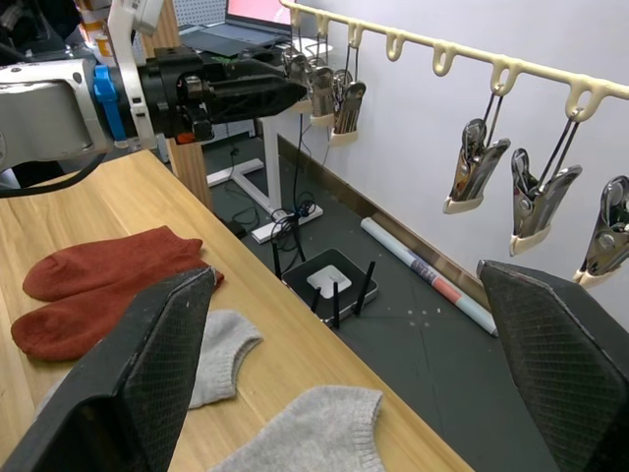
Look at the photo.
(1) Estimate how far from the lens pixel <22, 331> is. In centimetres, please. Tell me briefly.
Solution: The distance from the camera to pixel <22, 331> is 34.4 centimetres.
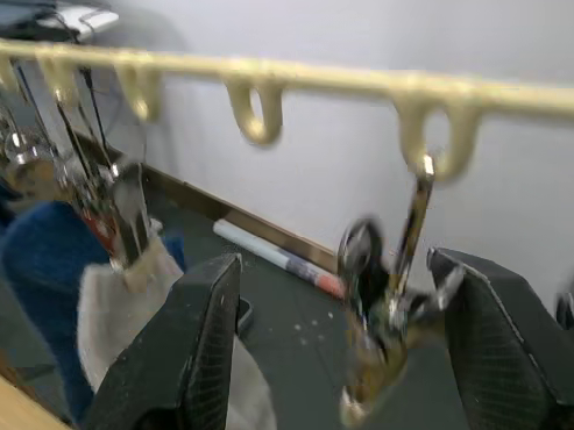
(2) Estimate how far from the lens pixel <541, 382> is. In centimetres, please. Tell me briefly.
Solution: The distance from the camera to pixel <541, 382> is 6.1 centimetres.
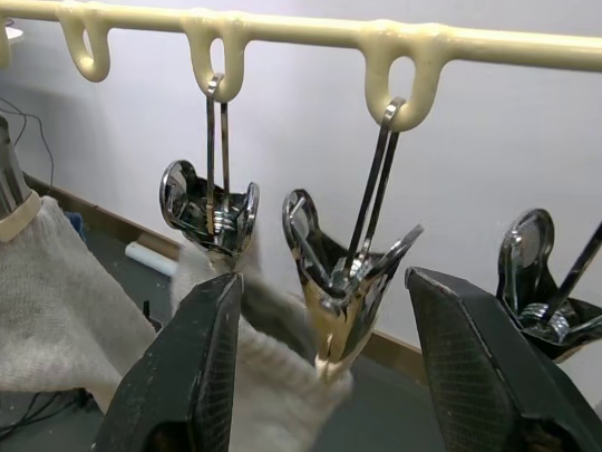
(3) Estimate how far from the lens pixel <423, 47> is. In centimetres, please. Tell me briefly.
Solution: The distance from the camera to pixel <423, 47> is 11.5 centimetres.
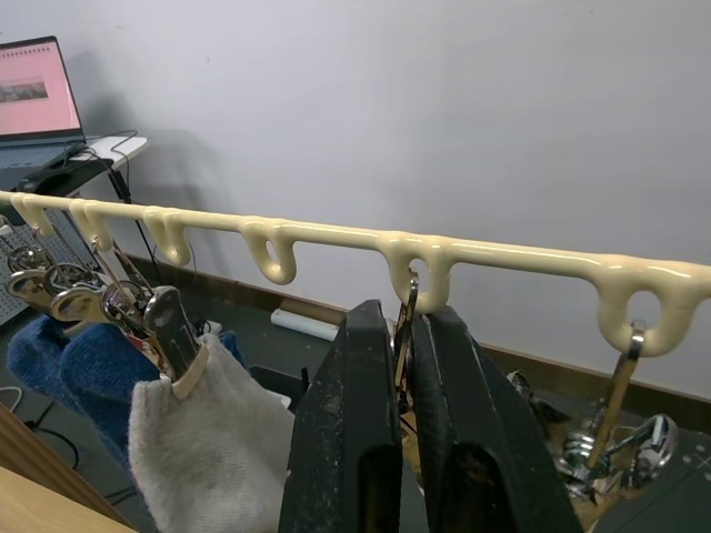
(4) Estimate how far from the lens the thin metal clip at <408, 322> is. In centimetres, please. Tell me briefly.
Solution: The distance from the camera to the thin metal clip at <408, 322> is 9.1 centimetres.
